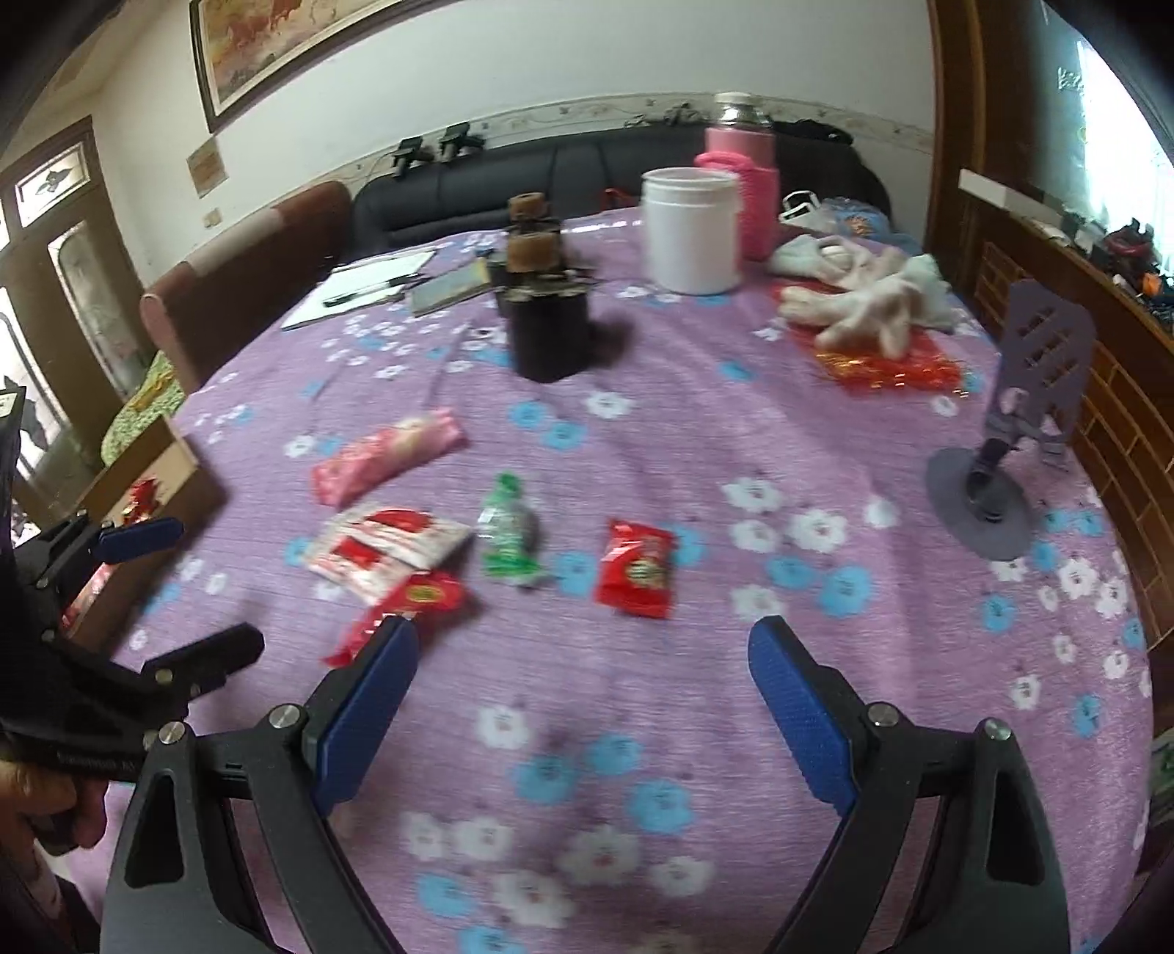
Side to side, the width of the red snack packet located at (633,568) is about 1.1 inches.
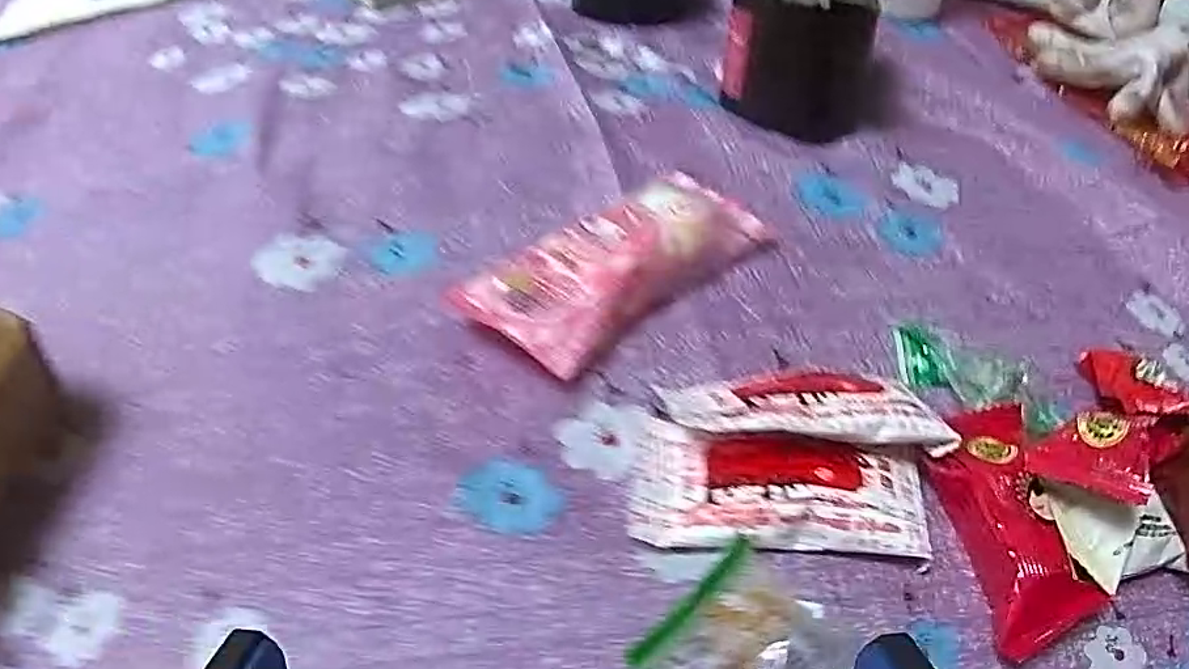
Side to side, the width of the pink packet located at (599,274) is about 1.3 inches.
